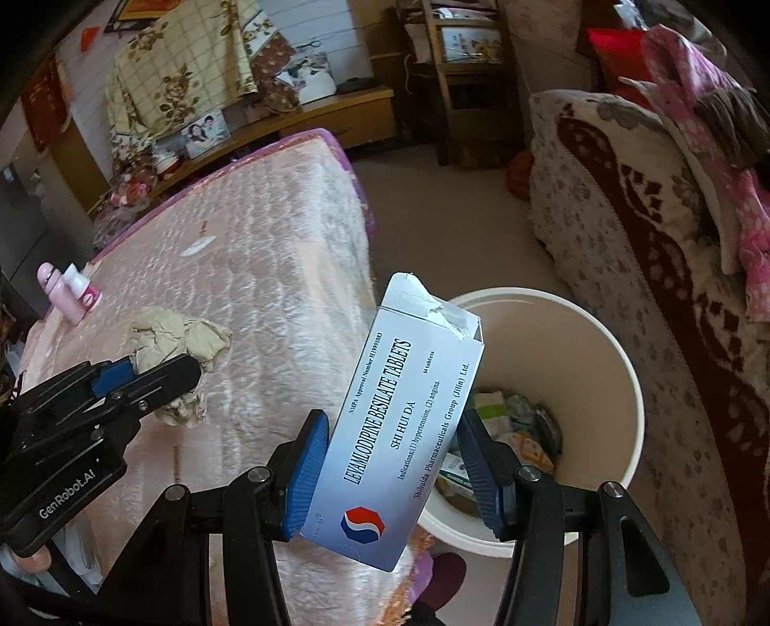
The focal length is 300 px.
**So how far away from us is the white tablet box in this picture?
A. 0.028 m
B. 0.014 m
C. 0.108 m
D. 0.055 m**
C.

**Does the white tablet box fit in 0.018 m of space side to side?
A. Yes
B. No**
B.

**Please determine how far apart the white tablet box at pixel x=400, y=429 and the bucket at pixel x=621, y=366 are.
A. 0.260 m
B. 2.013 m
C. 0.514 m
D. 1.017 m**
A.

